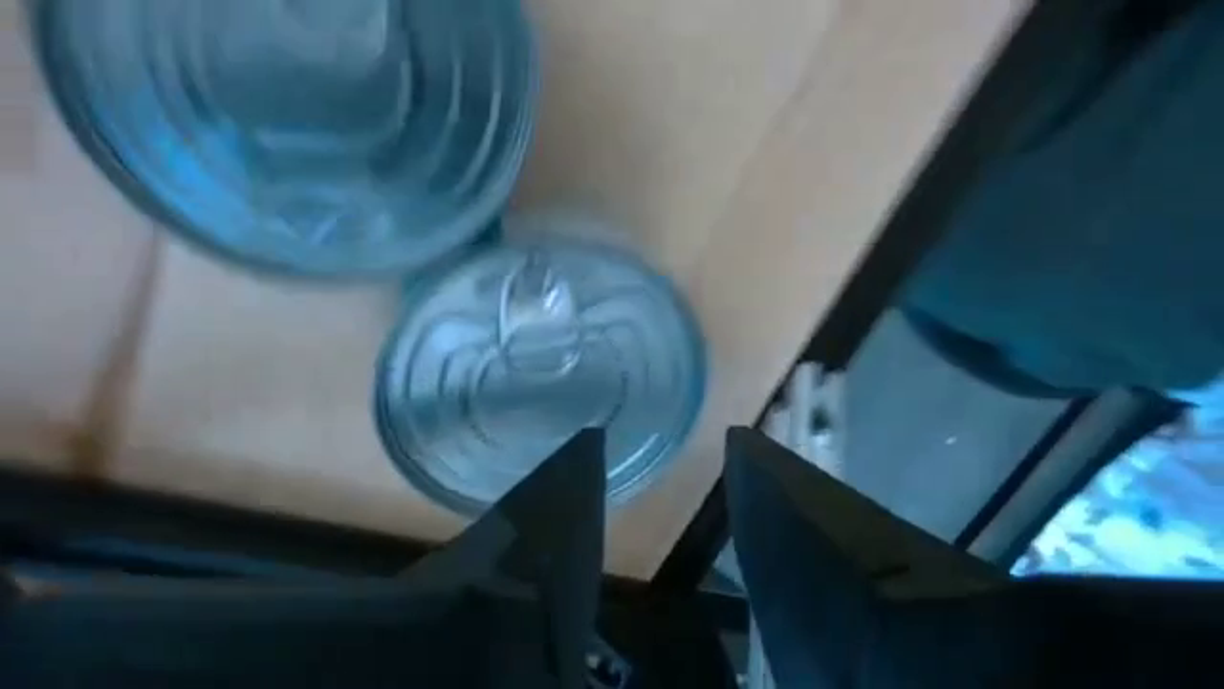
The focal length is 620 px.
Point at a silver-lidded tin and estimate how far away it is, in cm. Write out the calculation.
Pixel: (536, 374)
Endpoints: (373, 383), (705, 360)
Span in pixels = √((705 - 373)² + (383 - 360)²) = 333 px
Physical span ≈ 8.2 cm
Distance from the camera = focal length × physical span / span in pixels = 620 × 8.2 / 333 = 15.3 cm
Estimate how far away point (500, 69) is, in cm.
11.9
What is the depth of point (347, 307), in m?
0.167
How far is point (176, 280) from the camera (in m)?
0.153
